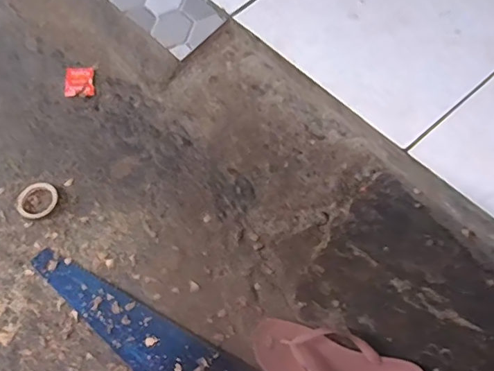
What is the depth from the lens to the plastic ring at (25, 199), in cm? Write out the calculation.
Opposite edges: (16, 200), (58, 200)
Actual size parallel to the image plane ≈ 7.3 cm
Size in pixels = 58 - 16 = 42 px
Focal length ≈ 490 px
Distance = focal length · actual size / size in pixels = 490 · 7.3 / 42 = 85.2 cm
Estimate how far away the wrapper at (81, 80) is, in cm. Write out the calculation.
Opposite edges: (63, 89), (95, 89)
Actual size parallel to the image plane ≈ 6.1 cm
Size in pixels = 95 - 63 = 32 px
Distance = focal length · actual size / size in pixels = 490 · 6.1 / 32 = 93.4 cm
